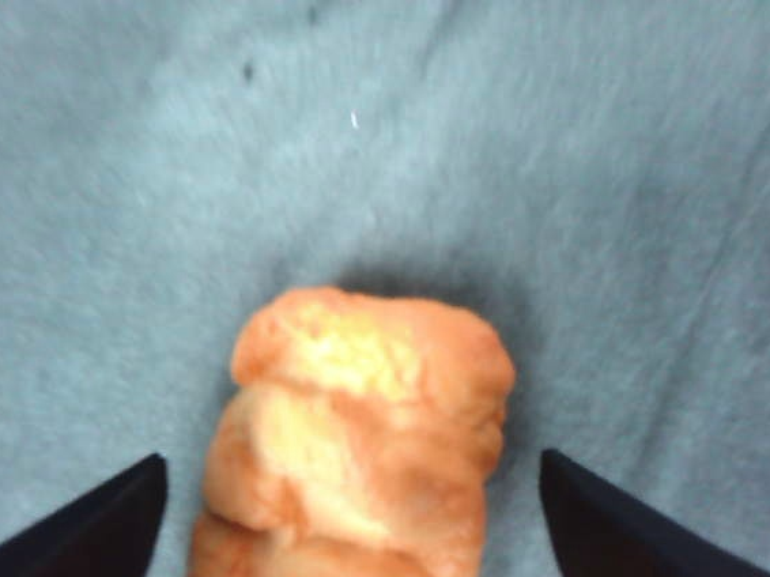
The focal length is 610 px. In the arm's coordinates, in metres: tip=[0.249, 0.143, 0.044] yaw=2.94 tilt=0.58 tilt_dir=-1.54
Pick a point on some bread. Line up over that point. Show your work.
Bread: at (347, 490)
Spot straight below the gripper: (355, 472)
Gap right in the image ~ 0.001 m
Gap up in the image ~ -0.002 m
Image right, in the arm's axes = (cos(yaw), sin(yaw)) = (cos(2.94), sin(2.94)) = (-0.980, 0.200)
Image up, in the arm's axes = (-sin(yaw), cos(yaw)) = (-0.200, -0.980)
Move = gap right * image right + gap up * image up = 0.001 * (-0.980, 0.200) + (-0.002) * (-0.200, -0.980) = (-0.001, 0.002) m
New position = tip + move = (0.249, 0.143) + (-0.001, 0.002) = (0.248, 0.145) m
Length of the move = sqrt((-0.001)**2 + 0.002**2) = 0.002 m
Lined up already (within 0.02 m)? 0.002 < 0.02, so yes
